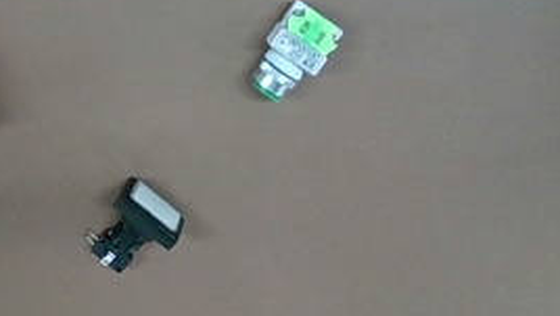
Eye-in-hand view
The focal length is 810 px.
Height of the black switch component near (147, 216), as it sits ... 3.4 centimetres
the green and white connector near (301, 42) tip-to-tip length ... 6.4 centimetres
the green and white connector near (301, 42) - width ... 4.0 centimetres
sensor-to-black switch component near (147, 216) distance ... 55.0 centimetres
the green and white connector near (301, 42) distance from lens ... 52.5 centimetres
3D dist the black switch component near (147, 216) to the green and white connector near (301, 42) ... 15.5 centimetres
